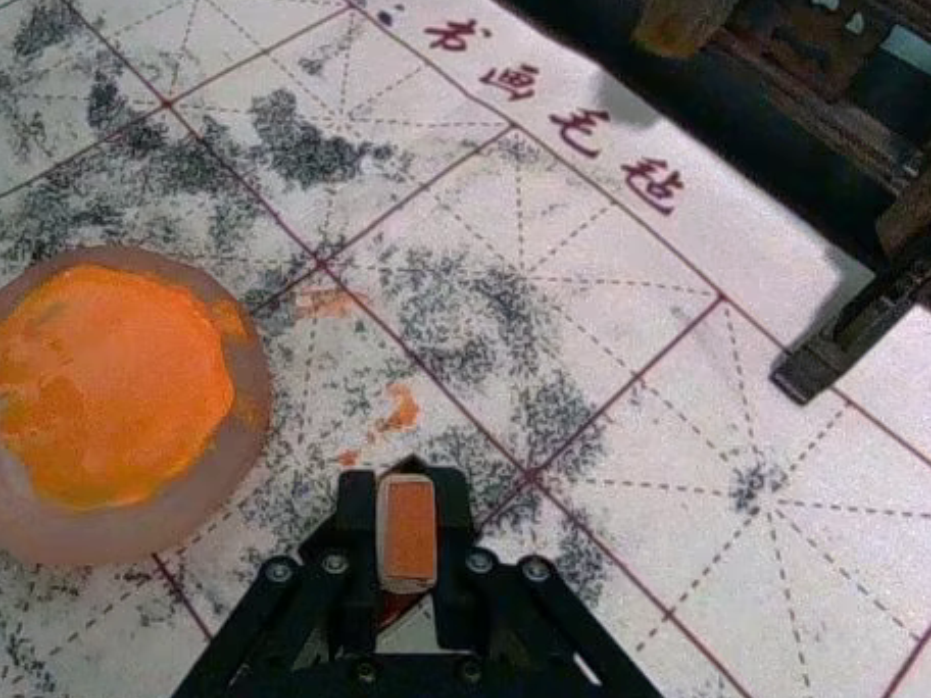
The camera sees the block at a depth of 5.6 inches.
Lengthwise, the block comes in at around 0.8 inches.
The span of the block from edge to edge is 0.4 inches.
